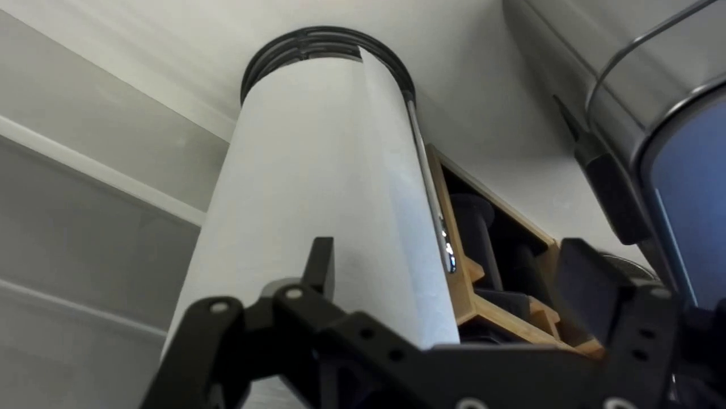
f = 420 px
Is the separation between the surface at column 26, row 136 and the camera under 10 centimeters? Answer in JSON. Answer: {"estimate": false}
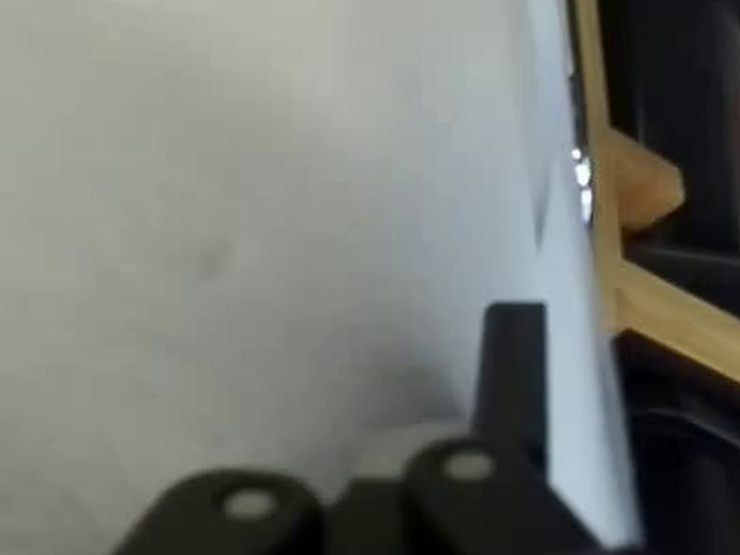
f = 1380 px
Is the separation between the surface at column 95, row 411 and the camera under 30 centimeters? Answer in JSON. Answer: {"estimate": true}
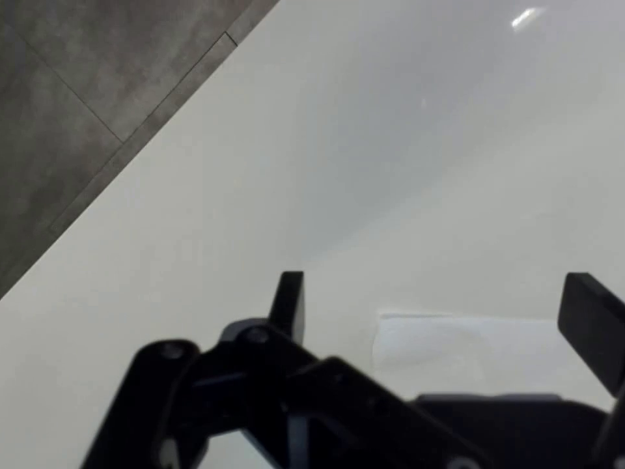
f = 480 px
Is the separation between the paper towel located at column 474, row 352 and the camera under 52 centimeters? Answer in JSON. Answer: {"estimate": true}
